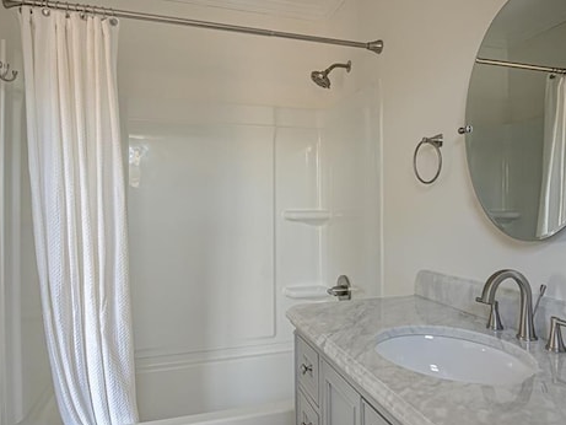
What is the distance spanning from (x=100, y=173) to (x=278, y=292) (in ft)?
4.60

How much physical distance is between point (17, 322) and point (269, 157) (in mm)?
1562

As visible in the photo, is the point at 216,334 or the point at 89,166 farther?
the point at 216,334

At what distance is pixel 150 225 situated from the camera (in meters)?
2.54

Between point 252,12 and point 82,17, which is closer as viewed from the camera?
point 82,17

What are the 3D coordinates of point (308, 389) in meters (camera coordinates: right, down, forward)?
(0.08, 0.54, 1.28)

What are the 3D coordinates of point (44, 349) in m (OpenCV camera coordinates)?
(-1.11, 0.64, 2.07)

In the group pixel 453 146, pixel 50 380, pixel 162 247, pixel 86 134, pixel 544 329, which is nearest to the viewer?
pixel 544 329

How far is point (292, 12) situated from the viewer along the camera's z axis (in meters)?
2.68

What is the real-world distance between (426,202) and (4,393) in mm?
1709

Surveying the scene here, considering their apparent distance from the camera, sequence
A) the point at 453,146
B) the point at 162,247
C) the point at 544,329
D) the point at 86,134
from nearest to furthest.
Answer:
the point at 544,329, the point at 453,146, the point at 86,134, the point at 162,247

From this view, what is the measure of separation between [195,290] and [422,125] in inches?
65.8

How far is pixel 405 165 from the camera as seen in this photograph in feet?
5.77

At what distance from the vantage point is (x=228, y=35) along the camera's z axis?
2650 mm

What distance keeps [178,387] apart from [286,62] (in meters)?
2.11

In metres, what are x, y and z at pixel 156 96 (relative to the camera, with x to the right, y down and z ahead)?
(-0.75, -0.69, 2.54)

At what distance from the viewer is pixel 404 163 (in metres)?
1.77

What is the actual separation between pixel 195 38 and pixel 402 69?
4.62 ft

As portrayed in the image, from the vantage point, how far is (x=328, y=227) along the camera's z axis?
2.74 meters

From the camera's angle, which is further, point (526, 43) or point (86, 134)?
point (86, 134)

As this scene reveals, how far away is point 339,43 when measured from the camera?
2012 millimetres

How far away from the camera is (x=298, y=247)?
2.76 meters

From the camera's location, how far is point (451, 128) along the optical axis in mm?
1455
